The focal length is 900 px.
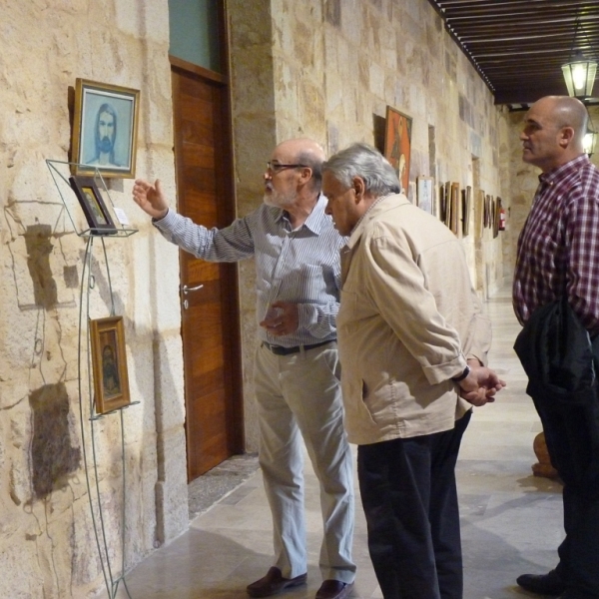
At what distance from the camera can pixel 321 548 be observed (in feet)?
10.4

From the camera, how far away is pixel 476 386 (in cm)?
247

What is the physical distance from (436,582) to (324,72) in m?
4.52

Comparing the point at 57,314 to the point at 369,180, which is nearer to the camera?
the point at 369,180

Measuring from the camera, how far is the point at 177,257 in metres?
3.84

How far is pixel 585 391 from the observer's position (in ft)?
8.94

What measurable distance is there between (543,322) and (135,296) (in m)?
1.59

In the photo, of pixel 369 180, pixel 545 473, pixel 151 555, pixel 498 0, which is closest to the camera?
pixel 369 180

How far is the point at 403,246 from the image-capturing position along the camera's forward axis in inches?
93.0

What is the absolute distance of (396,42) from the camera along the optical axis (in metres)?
8.52

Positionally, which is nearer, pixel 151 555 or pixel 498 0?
pixel 151 555

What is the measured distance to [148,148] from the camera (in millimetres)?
3619

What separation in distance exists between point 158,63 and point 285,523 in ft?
6.21

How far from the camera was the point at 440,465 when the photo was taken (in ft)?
8.52

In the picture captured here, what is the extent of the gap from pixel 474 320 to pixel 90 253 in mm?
1376

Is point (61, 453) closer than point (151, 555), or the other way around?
point (61, 453)

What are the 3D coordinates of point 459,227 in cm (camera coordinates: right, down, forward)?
(209, -94, 1179)

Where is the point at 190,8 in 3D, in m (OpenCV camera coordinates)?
(-0.58, -1.53, 4.77)

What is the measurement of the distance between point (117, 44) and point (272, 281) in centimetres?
110

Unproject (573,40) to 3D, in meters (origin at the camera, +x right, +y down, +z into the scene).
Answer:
(3.68, -3.48, 12.12)

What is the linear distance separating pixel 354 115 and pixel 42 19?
434 centimetres

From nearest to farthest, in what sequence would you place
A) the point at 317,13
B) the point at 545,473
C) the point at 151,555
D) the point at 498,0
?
the point at 151,555 < the point at 545,473 < the point at 317,13 < the point at 498,0

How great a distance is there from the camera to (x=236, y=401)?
523 cm
